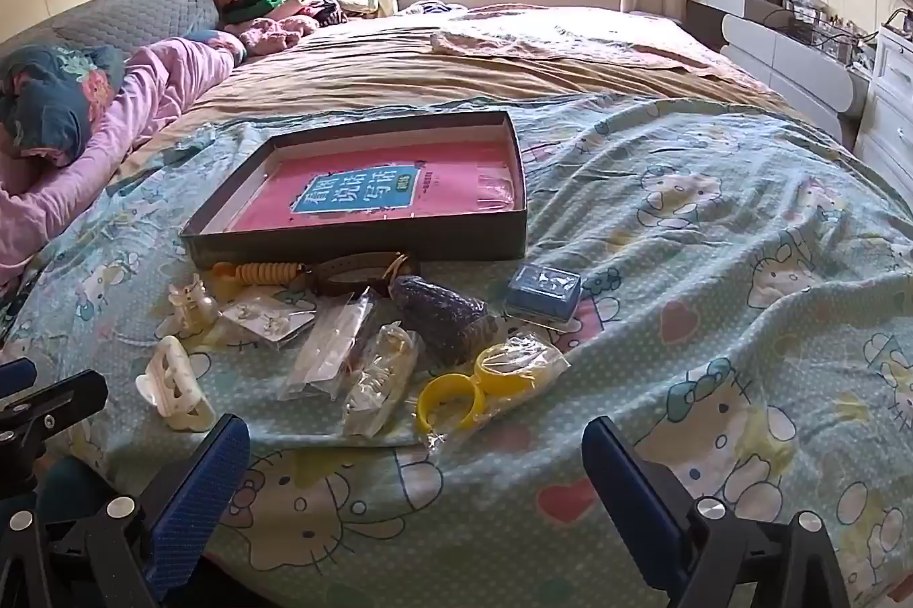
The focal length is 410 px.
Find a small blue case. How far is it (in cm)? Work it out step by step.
Position in the image: (540, 290)
Edge pixels: (508, 285), (579, 298)
Apparent span = √((579 − 508)² + (298 − 285)²) = 72 px
Actual span ≈ 4.5 cm
Depth = focal length × actual span ÷ apparent span = 410 × 4.5 ÷ 72 = 25.6 cm
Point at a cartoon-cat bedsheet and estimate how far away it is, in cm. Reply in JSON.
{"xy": [764, 323], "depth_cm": 19.6}
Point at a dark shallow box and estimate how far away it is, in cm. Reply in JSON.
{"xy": [480, 235], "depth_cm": 29.1}
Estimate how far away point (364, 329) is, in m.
0.255
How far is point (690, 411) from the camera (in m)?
0.181
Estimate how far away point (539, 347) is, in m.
0.215
